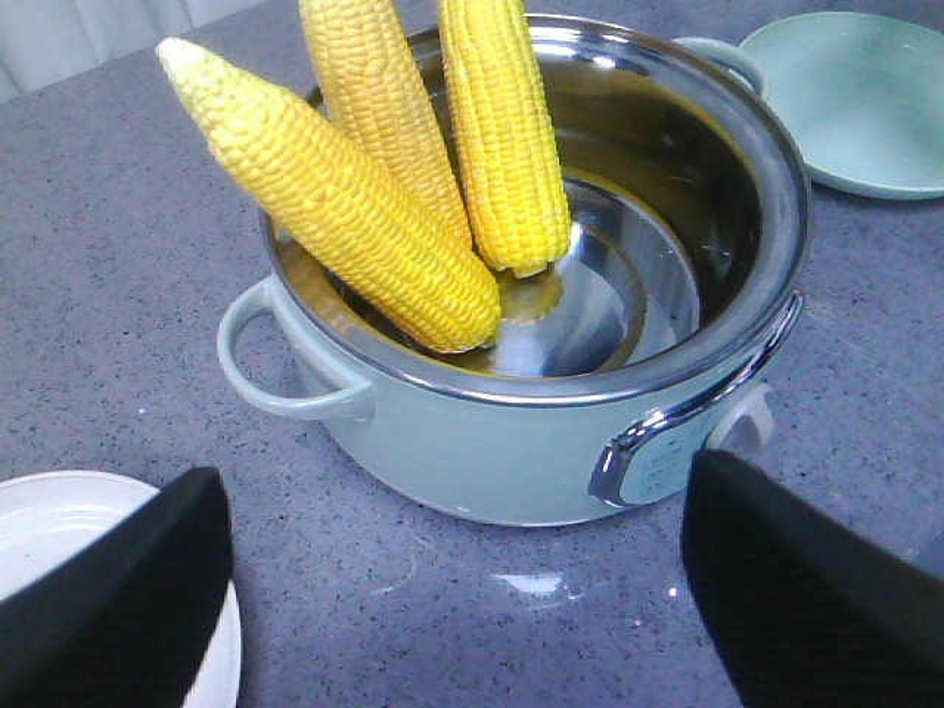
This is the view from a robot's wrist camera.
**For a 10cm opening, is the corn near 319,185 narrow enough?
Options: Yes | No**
Yes

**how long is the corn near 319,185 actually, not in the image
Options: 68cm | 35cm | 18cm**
18cm

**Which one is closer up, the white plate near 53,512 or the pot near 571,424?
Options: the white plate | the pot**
the pot

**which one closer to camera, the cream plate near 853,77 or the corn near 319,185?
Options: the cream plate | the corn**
the corn

